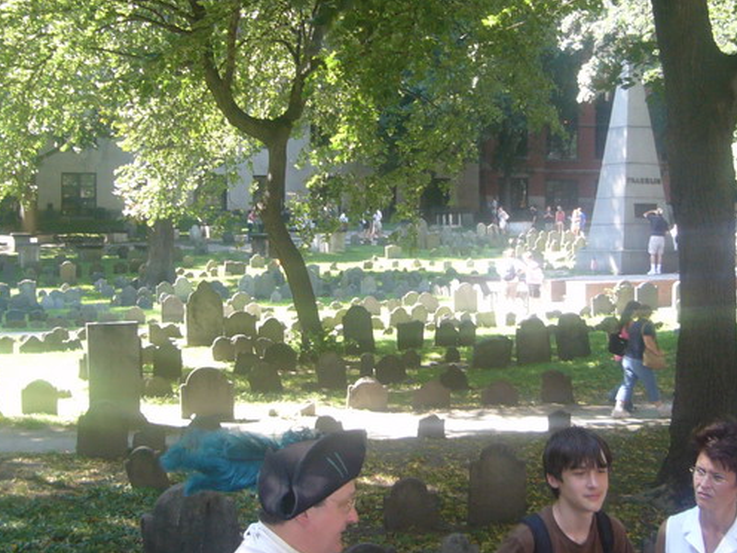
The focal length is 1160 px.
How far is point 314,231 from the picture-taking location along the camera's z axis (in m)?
19.9

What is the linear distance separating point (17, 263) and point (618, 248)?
20.3m

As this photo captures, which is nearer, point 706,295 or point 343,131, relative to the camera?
point 706,295

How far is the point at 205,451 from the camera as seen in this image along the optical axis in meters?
9.10

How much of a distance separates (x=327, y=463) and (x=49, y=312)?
24.6 metres

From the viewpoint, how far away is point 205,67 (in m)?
16.1

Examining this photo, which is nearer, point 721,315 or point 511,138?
point 721,315

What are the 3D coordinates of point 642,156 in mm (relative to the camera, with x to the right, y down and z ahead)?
(7140, -3115, 29829)

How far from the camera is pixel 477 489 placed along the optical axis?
9.19 meters

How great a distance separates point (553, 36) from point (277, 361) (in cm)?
738

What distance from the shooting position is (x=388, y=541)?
28.9 feet

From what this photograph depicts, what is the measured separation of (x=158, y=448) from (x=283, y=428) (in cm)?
175

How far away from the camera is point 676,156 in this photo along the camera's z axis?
987 centimetres

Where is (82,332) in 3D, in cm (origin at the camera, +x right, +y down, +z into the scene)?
(-525, 103, 2168)

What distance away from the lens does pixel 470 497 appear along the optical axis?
924 cm

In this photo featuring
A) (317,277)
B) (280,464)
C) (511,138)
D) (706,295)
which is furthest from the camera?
(511,138)

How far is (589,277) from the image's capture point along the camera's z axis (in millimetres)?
30060

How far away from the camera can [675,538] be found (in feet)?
13.0

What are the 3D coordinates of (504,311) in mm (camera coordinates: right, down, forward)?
(3142, 805, 26608)

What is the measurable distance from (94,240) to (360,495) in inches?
1377

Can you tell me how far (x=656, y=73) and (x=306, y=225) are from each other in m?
7.91

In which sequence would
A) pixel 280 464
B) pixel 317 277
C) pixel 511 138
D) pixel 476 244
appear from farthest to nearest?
pixel 511 138 → pixel 476 244 → pixel 317 277 → pixel 280 464

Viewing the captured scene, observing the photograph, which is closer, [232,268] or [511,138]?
[232,268]
